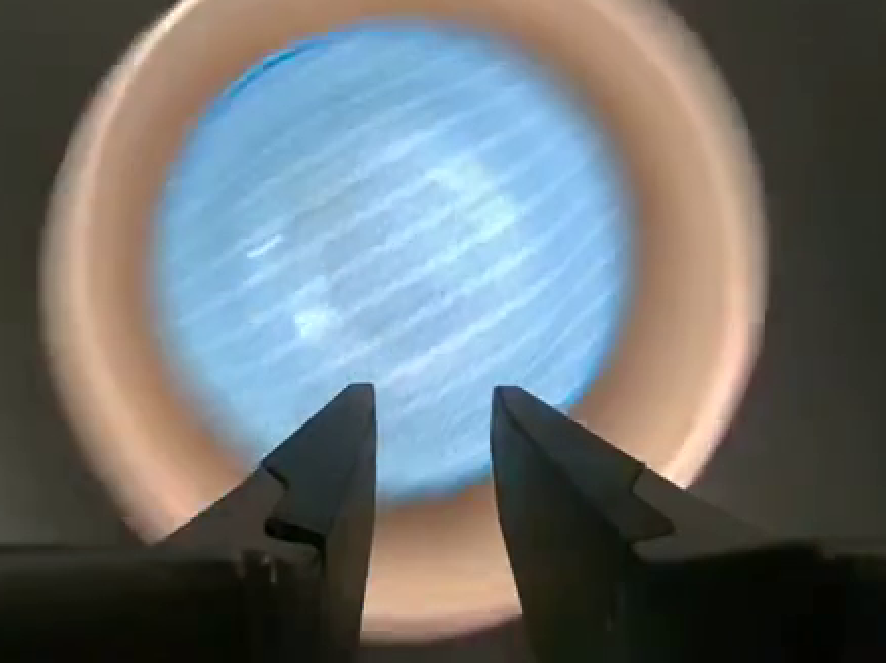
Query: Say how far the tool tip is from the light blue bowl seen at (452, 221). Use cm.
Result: About 12.1cm.
